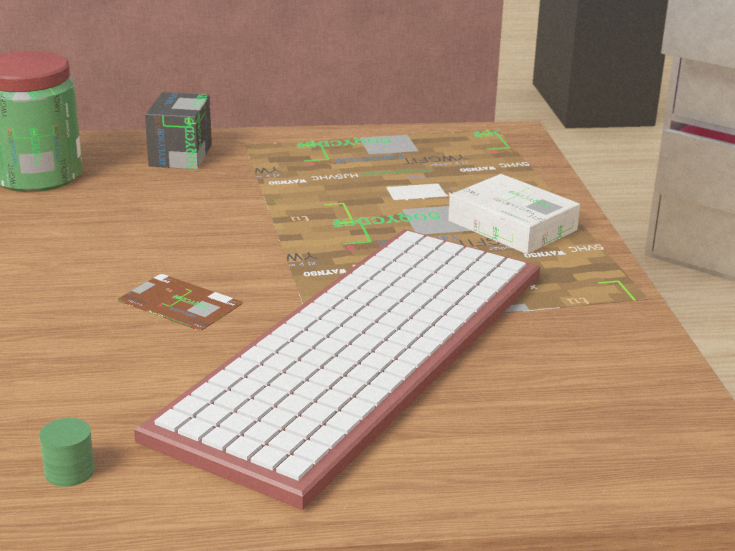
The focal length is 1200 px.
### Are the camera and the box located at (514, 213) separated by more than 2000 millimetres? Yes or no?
no

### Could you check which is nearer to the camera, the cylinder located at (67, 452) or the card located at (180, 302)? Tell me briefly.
the cylinder

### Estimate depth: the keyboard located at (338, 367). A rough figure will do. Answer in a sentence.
The camera is 839 millimetres from the keyboard located at (338, 367).

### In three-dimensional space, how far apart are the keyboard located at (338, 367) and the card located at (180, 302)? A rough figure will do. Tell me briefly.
~175 millimetres

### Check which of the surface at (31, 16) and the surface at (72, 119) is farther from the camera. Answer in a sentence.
That would be the surface at (31, 16).

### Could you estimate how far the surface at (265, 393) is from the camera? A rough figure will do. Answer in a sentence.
I'd estimate 808 millimetres.

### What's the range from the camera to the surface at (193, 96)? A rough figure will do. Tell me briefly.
Somewhere near 1218 millimetres.

